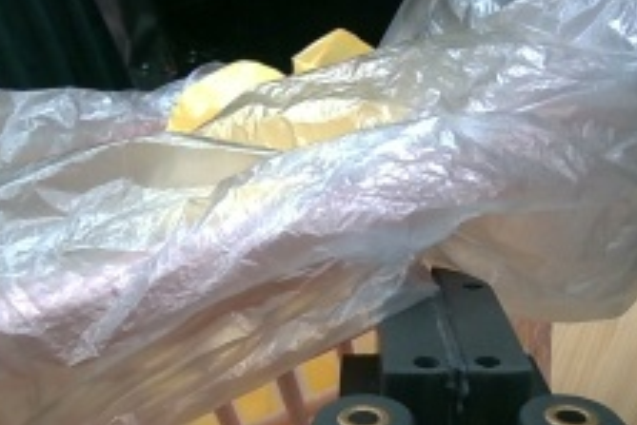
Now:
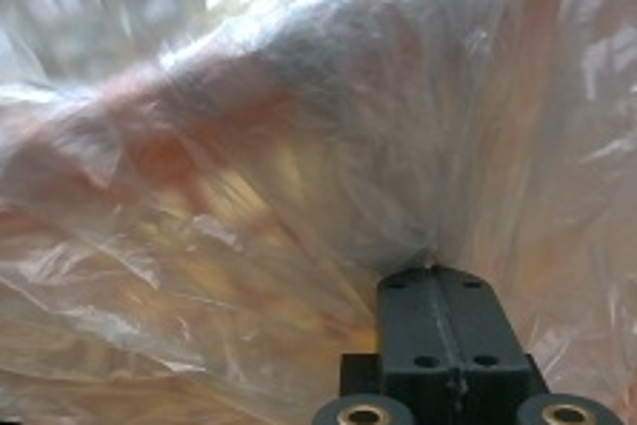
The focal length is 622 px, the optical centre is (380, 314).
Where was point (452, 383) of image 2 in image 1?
on the gripper
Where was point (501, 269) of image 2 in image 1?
hidden
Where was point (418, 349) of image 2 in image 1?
on the gripper
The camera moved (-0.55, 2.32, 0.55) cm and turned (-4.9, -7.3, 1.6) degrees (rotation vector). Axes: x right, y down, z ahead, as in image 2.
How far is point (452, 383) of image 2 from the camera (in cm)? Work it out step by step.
Match in image 1: it moves with the camera, so can't triangulate
Estimated depth ≈ 8.4 cm
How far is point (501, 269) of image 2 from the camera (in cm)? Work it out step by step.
Match in image 1: hidden, so can't triangulate
Estimated depth ≈ 14.8 cm
